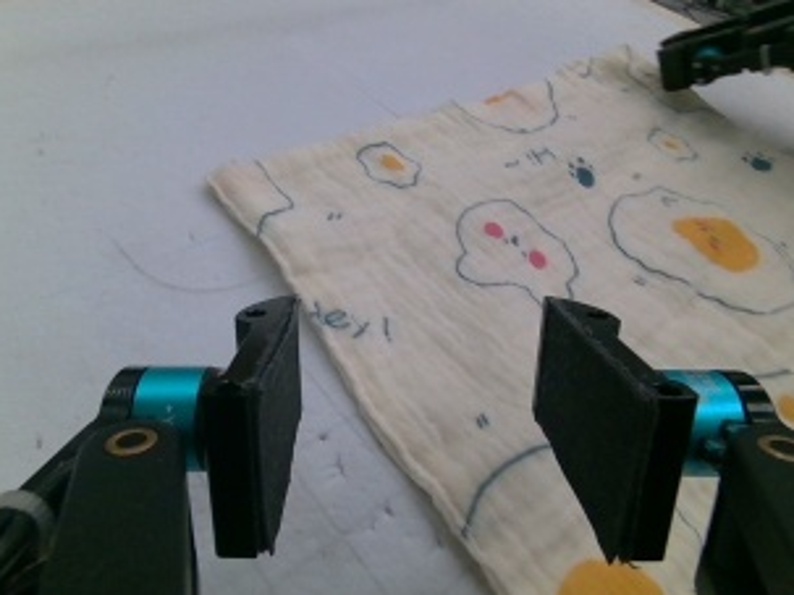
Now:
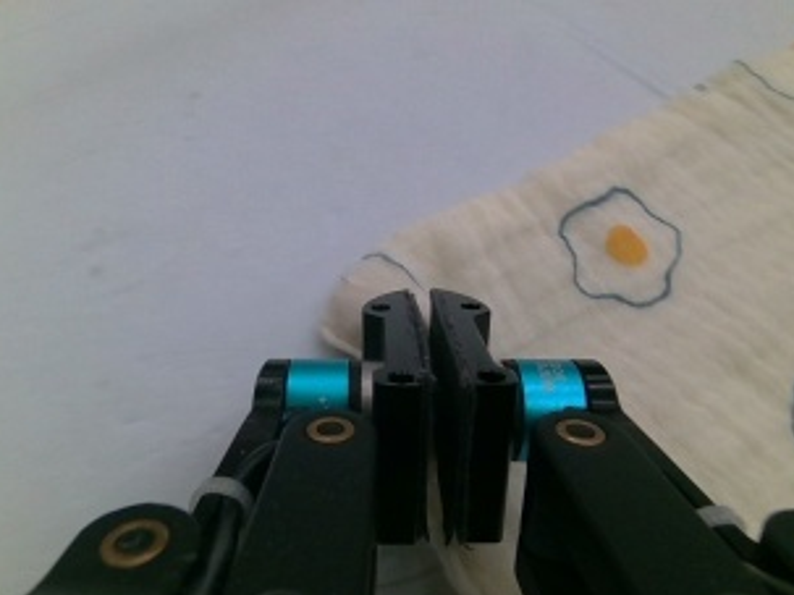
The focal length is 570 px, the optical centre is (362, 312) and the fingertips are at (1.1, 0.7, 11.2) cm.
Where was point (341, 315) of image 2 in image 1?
[226, 185]
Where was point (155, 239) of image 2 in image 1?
[83, 142]
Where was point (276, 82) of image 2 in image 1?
[172, 77]
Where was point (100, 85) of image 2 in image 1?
[42, 62]
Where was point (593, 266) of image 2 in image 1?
[376, 169]
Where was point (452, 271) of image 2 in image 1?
[296, 172]
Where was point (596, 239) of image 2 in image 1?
[376, 160]
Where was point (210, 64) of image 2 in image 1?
[124, 62]
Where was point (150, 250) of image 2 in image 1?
[79, 146]
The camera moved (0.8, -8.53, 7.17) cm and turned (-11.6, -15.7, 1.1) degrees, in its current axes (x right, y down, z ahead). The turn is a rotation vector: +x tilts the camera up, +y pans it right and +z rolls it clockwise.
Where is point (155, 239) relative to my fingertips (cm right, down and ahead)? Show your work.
Same point in image 1: (83, 142)
Lens distortion: small
With the camera's turn undone = (83, 142) rotated by (11.6, 15.7, -1.1) degrees = (240, 33)
Shift in y = 33 - 239 = -206 px
Pixels from centre = 33 - 312 = -279 px
Depth = (focal length * move down - pixels from centre * move ahead) / shift = (570 * (-8.53) - (-279) * 7.17) / (-206) = (-4862.1 - (-2000.43)) / (-206) = -2861.67 / (-206) = 13.9 cm
Right of the camera = (x - centre x) * depth / focal length = (155 - 362) * 13.9 / 570 = -5.0 cm
Down from the camera = (y - centre y) * depth / focal length = (239 - 312) * 13.9 / 570 = -1.8 cm
Offset = (right, down, depth) - fingertips = (-5.0, -1.8, 13.9) - (1.1, 0.7, 11.2) = (-6.1, -2.5, 2.7) cm
Is that point where the fingertips would close? no
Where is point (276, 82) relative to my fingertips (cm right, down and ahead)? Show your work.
Same point in image 1: (172, 77)
Lens distortion: small
With the camera's turn undone = (172, 77) rotated by (11.6, 15.7, -1.1) degrees = (318, -52)
Shift in y = -52 - 82 = -134 px
Pixels from centre = -52 - 312 = -364 px
Depth = (focal length * move down - pixels from centre * move ahead) / shift = (570 * (-8.53) - (-364) * 7.17) / (-134) = (-4862.1 - (-2609.88)) / (-134) = -2252.22 / (-134) = 16.8 cm
Right of the camera = (x - centre x) * depth / focal length = (276 - 362) * 16.8 / 570 = -2.5 cm
Down from the camera = (y - centre y) * depth / focal length = (82 - 312) * 16.8 / 570 = -6.8 cm
Offset = (right, down, depth) - fingertips = (-2.5, -6.8, 16.8) - (1.1, 0.7, 11.2) = (-3.6, -7.5, 5.6) cm
Is that point where the fingertips would close? no
